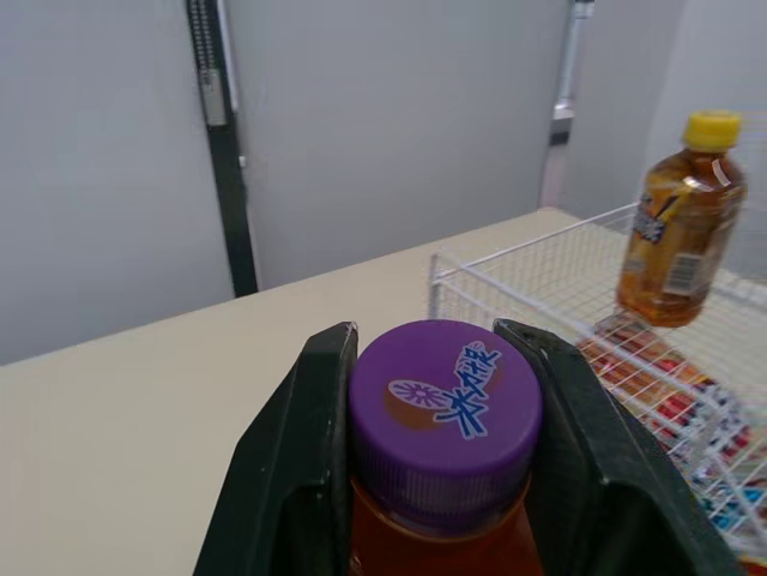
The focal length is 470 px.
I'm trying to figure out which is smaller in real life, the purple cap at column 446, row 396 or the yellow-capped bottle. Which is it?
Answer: the purple cap
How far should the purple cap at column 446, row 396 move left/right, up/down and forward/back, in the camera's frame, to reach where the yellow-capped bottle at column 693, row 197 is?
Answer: right: 190 millimeters, up: 76 millimeters, forward: 231 millimeters
